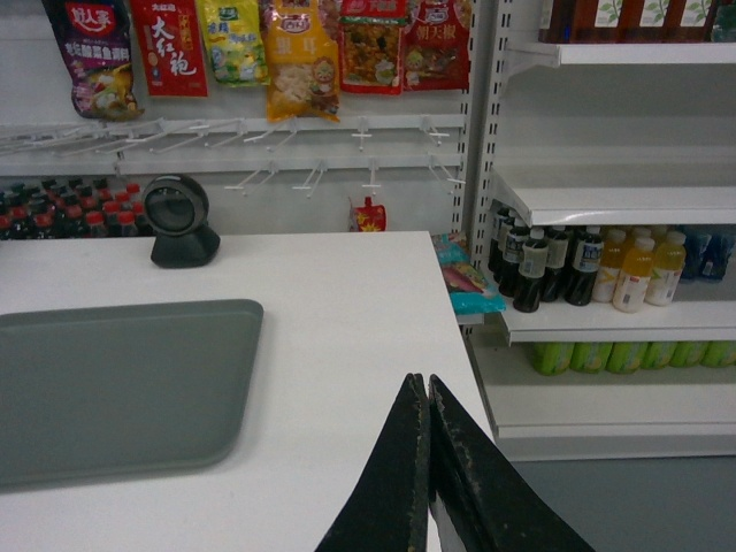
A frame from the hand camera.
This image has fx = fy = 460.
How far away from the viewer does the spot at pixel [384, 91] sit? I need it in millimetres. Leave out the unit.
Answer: 1075
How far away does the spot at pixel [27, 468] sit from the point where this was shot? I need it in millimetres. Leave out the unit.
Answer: 386
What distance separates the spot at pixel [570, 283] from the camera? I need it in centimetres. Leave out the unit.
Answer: 112.6
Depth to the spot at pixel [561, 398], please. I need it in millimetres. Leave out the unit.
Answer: 1222
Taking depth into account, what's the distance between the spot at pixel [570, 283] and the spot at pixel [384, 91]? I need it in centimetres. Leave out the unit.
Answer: 64.1
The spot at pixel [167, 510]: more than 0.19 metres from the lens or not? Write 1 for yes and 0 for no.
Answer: 1
